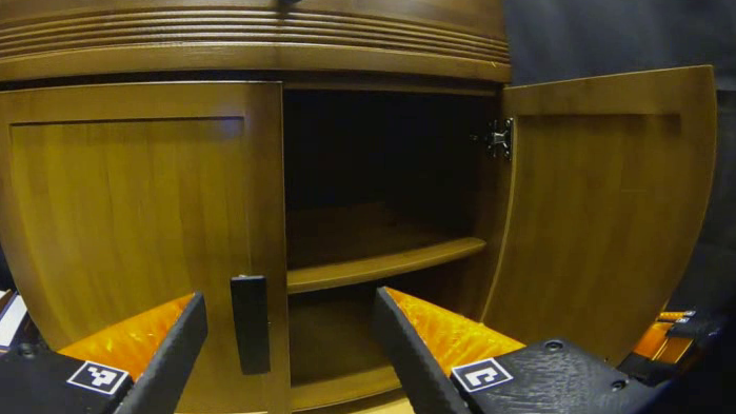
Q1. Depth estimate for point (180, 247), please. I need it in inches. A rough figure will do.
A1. It's about 10 in away.

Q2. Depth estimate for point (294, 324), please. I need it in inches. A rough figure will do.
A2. It's about 24 in away.

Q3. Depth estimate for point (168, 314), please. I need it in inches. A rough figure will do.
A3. It's about 5 in away.

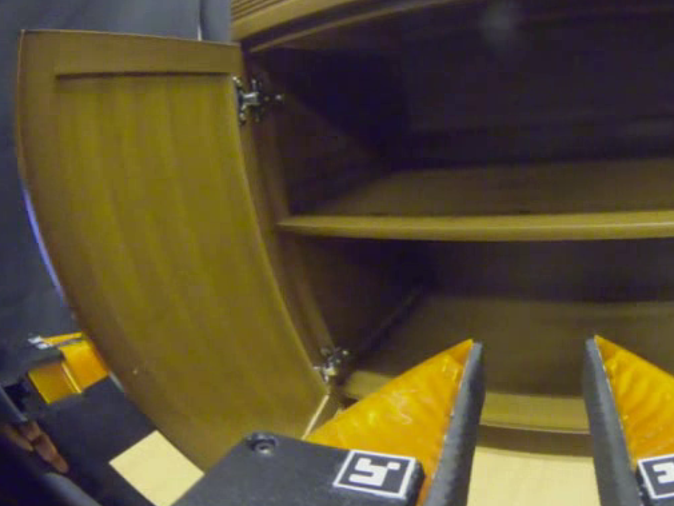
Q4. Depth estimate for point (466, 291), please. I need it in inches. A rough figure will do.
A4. It's about 31 in away.

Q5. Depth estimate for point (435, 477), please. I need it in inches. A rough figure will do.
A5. It's about 3 in away.

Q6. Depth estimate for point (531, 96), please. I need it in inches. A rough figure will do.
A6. It's about 21 in away.

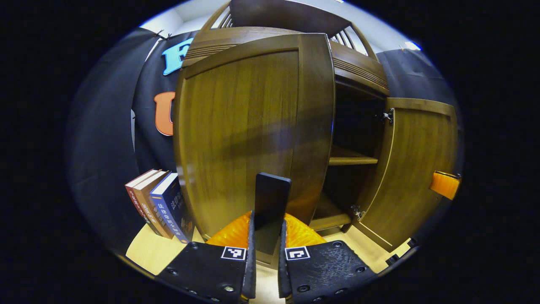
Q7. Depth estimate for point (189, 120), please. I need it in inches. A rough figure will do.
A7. It's about 7 in away.

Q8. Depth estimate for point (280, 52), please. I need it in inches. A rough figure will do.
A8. It's about 4 in away.

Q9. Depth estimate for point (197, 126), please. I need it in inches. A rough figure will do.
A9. It's about 7 in away.

